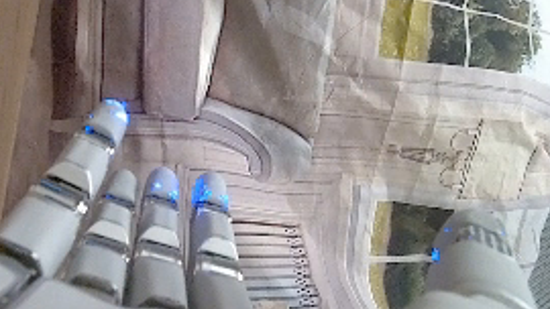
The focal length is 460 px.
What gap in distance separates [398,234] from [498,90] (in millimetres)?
227

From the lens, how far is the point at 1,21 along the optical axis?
411 mm

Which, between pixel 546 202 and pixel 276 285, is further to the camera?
pixel 546 202

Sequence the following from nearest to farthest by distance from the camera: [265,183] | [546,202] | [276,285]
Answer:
[276,285]
[265,183]
[546,202]

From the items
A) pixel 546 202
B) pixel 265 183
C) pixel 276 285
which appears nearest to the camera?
pixel 276 285

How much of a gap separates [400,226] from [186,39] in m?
0.408

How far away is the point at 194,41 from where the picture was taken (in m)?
0.597

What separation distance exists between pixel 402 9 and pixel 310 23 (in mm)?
119

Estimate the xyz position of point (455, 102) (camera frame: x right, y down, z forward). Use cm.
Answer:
(23.6, -6.1, 67.1)

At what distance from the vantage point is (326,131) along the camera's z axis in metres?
0.658

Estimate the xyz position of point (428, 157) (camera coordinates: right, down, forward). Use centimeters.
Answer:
(21.0, 0.8, 68.8)

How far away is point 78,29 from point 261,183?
0.976 ft

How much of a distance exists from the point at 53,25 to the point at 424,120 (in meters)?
0.501

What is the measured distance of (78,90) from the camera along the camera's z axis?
0.537 metres

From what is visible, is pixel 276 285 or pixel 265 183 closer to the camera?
pixel 276 285

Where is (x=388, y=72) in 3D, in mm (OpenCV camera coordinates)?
(143, -97, 648)

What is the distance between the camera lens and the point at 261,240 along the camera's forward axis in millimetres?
589

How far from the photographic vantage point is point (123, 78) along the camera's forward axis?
1.769 ft

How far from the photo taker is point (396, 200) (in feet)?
2.327

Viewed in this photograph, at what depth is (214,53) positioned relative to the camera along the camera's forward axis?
622 millimetres

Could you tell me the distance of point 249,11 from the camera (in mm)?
624

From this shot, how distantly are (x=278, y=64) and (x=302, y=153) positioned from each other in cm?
11.8
